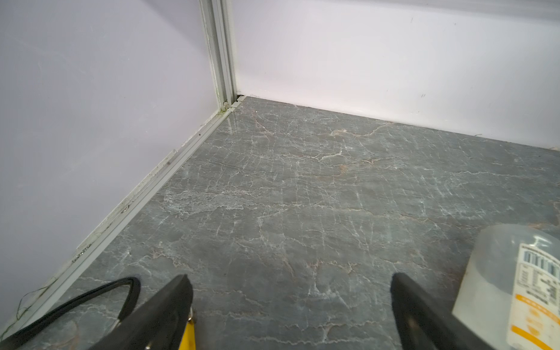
So is the surface at [111, 210] further from the camera than 0.6 meters, would you say?
Nope

Tell me the distance from the camera to the surface at [362, 21].
0.336 meters

Quick check: how far is the surface at [371, 36] from the surface at [273, 181]?
0.294 meters

Determine the additional camera distance of the surface at [371, 36] over the surface at [273, 181].
0.073 meters

Kindly provide the distance between the surface at [362, 21] and the surface at [78, 113].
0.416 meters

Where along the depth axis is the surface at [225, 168], counting from the camera?
0.286 meters

How far is the surface at [363, 148] away from the surface at [225, 168]?
0.215 meters

